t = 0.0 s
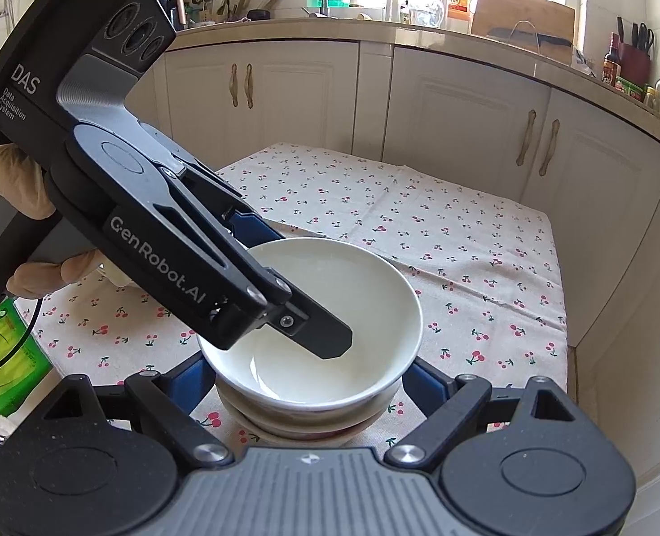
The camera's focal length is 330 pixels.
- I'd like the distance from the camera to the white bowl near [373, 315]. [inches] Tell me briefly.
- Looks like 6.7 inches.
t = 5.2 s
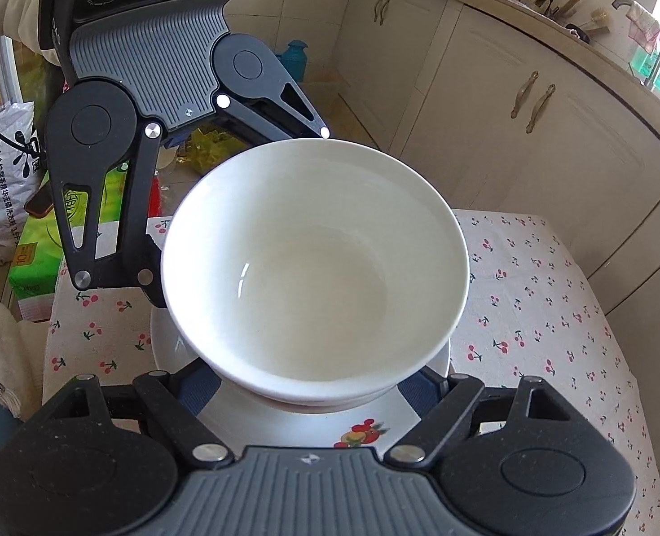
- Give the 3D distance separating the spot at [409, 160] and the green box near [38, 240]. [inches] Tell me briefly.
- Approximately 43.3 inches.
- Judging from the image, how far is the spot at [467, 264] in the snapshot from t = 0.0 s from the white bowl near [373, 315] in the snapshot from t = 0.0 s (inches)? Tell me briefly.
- About 9.3 inches apart.
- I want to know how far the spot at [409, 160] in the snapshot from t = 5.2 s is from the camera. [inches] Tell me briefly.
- Depth: 43.7 inches.
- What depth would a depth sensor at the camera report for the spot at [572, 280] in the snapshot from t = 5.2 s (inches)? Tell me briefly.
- Its depth is about 14.0 inches.
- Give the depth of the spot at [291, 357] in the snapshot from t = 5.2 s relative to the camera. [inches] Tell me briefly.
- I'd say 5.1 inches.
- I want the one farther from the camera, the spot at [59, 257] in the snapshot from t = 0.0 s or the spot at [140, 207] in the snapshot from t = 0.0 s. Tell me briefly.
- Probably the spot at [59, 257] in the snapshot from t = 0.0 s.
